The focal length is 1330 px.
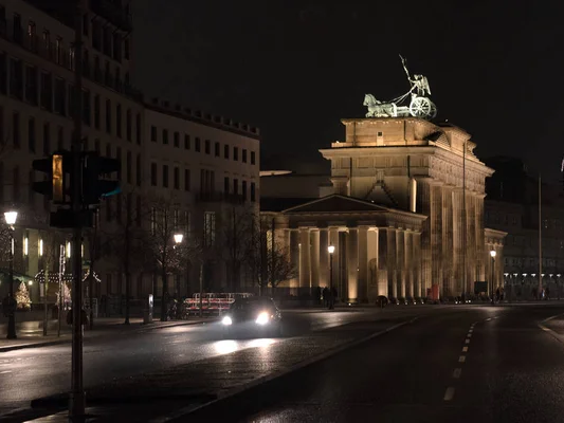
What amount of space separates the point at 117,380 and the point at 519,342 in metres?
19.8

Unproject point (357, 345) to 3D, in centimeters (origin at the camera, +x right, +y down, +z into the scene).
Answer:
(231, 411, 4091)

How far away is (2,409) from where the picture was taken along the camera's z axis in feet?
69.0

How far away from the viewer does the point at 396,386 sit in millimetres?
24426

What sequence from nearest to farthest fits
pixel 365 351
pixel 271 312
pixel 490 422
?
pixel 490 422, pixel 365 351, pixel 271 312

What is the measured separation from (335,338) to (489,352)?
1037 cm

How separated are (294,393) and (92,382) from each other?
17.9 ft

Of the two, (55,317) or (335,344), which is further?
(55,317)

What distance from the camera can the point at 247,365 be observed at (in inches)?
1220

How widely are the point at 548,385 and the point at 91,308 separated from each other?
134 feet

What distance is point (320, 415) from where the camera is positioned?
752 inches

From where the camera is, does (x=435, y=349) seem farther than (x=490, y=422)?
Yes

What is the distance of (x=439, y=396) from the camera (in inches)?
878

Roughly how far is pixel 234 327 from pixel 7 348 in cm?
1075

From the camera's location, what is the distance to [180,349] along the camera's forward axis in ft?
133

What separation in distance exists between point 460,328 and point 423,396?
33646mm

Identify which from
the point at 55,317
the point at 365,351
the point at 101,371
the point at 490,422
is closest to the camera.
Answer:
the point at 490,422

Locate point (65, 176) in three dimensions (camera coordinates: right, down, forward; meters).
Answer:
(-2.97, -0.49, 18.24)

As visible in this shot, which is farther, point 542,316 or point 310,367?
point 542,316

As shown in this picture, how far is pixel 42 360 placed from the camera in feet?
117

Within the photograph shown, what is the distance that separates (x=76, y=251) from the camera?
1848 cm

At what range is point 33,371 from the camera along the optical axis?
100 ft

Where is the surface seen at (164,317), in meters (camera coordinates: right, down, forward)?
(-6.08, 5.51, 68.99)
